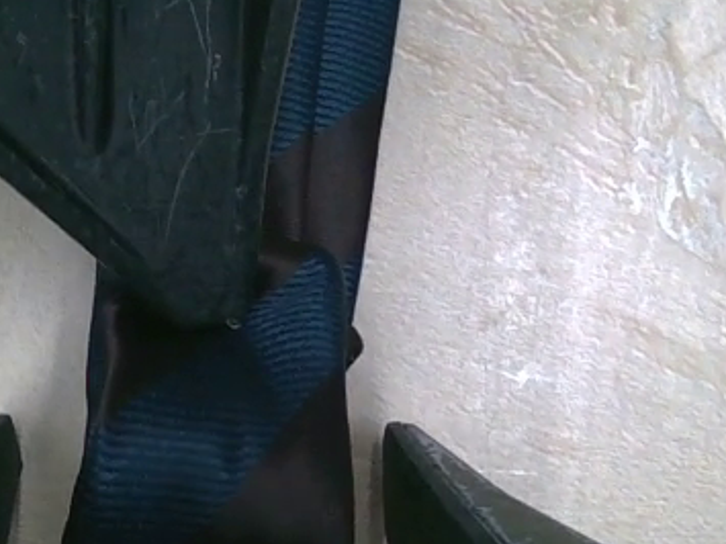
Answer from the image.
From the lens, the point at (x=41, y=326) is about 14.9 centimeters away.
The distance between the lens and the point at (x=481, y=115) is 16.8 centimeters.
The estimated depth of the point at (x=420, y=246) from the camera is 16.4 centimeters.
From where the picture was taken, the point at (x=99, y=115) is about 9.9 centimeters away.
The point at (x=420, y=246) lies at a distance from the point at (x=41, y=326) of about 6.9 centimeters.
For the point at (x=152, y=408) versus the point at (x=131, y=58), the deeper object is the point at (x=152, y=408).
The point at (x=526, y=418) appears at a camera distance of 16.4 centimeters.
